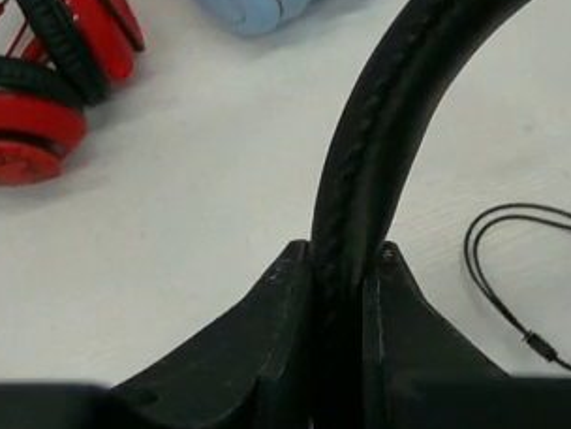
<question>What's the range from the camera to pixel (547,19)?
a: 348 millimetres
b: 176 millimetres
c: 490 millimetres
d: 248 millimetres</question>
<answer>c</answer>
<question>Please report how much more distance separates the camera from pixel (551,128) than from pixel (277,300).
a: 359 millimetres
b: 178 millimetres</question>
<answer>a</answer>
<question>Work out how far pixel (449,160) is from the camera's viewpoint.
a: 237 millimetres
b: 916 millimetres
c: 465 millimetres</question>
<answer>c</answer>
